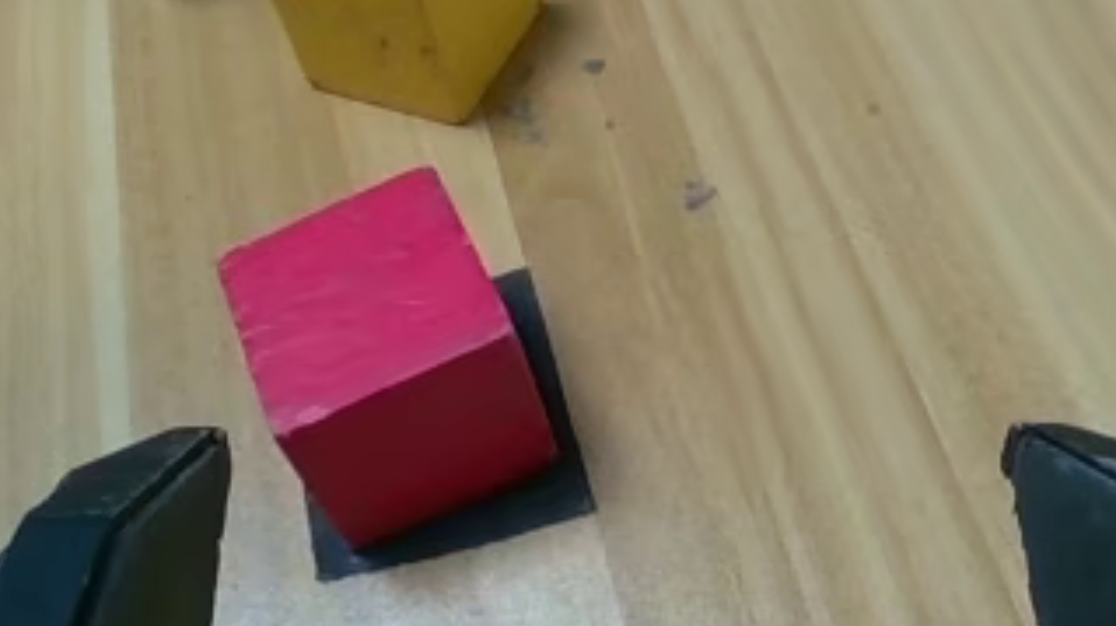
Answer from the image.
Question: From where this photo was taken, how far away is the red block?
Answer: 21.8 centimetres.

Question: How wide should I open the fingers to get around the red block?
Answer: 4.0 centimetres.

